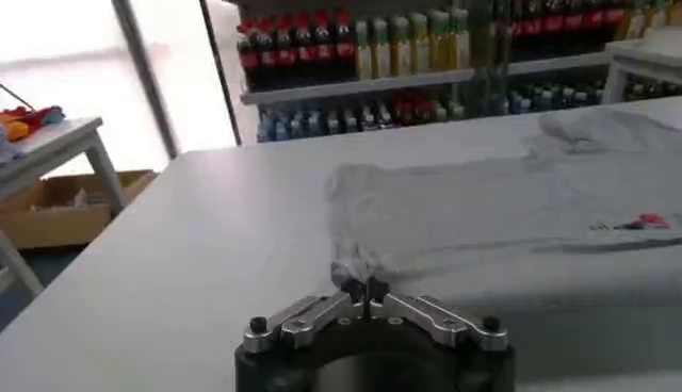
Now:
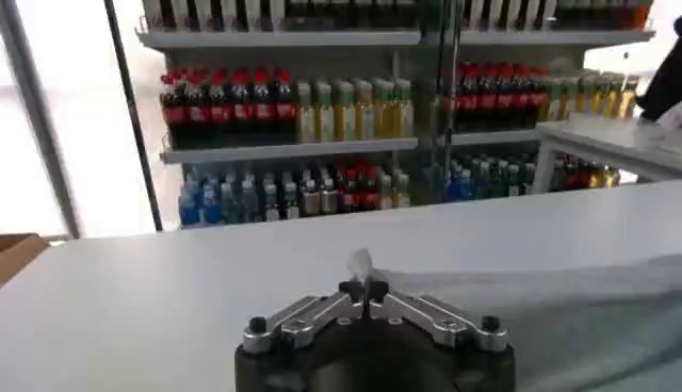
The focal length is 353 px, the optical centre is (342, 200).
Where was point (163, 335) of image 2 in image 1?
[252, 196]
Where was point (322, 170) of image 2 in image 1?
[380, 106]
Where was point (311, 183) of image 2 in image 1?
[370, 118]
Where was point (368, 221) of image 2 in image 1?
[399, 133]
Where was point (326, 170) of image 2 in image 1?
[384, 106]
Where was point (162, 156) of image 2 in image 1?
[241, 98]
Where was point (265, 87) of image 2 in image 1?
[326, 29]
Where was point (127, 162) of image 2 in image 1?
[213, 107]
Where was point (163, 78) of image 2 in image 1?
[238, 28]
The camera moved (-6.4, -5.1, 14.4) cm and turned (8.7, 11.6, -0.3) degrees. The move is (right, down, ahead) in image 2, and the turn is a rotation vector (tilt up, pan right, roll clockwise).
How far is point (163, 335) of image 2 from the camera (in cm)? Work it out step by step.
Same point in image 1: (252, 196)
Lens distortion: small
With the camera's turn undone = (252, 196) rotated by (-8.7, -11.6, 0.3) degrees = (169, 251)
Parallax in y = 251 − 335 = -84 px
Pixels from centre = 251 − 200 = 51 px
Depth = (focal length × move down − pixels from centre × move ahead) ÷ parallax = (353 × (-5.1) − 51 × 14.4) ÷ (-84) = (-1800.3 − 734.4) ÷ (-84) = -2534.7 ÷ (-84) = 30.2 cm
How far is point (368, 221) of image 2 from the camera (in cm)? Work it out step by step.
Same point in image 1: (399, 133)
Lens distortion: small
With the camera's turn undone = (399, 133) rotated by (-8.7, -11.6, 0.3) degrees = (327, 188)
Parallax in x = 327 − 368 = -41 px
Pixels from centre = 327 − 342 = -15 px
Depth = (focal length × move right − pixels from centre × move ahead) ÷ parallax = (353 × (-6.4) − (-15) × 14.4) ÷ (-41) = (-2259.2 − (-216)) ÷ (-41) = -2043.2 ÷ (-41) = 49.8 cm
